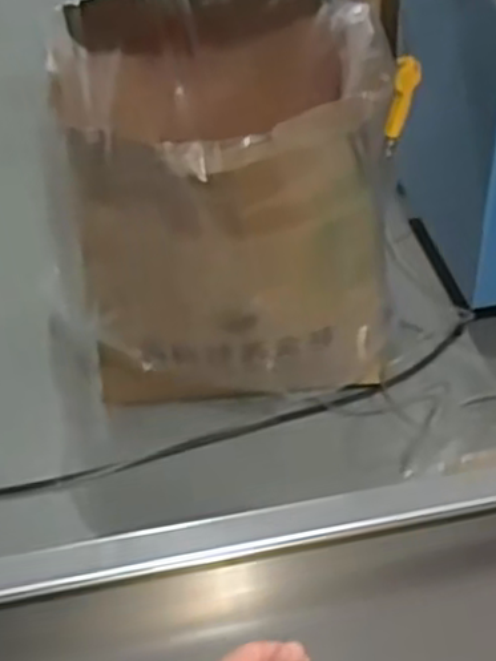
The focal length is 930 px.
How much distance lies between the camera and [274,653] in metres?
0.544

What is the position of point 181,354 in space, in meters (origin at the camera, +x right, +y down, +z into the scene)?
(-0.128, 0.049, 1.856)

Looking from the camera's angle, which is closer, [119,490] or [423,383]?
[119,490]

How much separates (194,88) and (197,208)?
1.891 feet

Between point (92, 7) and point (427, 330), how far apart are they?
3.205ft

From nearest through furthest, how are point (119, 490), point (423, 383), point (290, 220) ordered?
point (290, 220)
point (119, 490)
point (423, 383)

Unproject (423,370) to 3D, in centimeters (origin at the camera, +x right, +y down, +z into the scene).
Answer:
(40.8, 9.3, 214.5)

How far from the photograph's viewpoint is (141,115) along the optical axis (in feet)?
6.824

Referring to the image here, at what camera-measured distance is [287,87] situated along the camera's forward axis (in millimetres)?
2109

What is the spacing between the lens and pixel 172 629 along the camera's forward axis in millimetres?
997

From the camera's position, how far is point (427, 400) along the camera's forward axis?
1.938 meters

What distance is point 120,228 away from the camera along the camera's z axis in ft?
5.640

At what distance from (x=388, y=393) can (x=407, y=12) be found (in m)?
0.831

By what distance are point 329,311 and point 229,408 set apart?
10.98 inches

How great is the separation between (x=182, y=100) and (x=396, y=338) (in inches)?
27.40

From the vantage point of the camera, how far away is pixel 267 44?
2.053 meters

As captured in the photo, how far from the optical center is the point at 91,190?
1.668 meters

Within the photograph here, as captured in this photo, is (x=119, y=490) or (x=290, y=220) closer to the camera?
(x=290, y=220)

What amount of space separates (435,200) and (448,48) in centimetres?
36.9

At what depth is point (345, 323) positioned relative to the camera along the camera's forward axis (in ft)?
6.066

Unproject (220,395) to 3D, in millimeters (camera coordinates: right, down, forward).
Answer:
(-54, 131, 1858)

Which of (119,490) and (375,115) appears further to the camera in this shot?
(119,490)

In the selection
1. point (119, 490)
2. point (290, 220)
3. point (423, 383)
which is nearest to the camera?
point (290, 220)
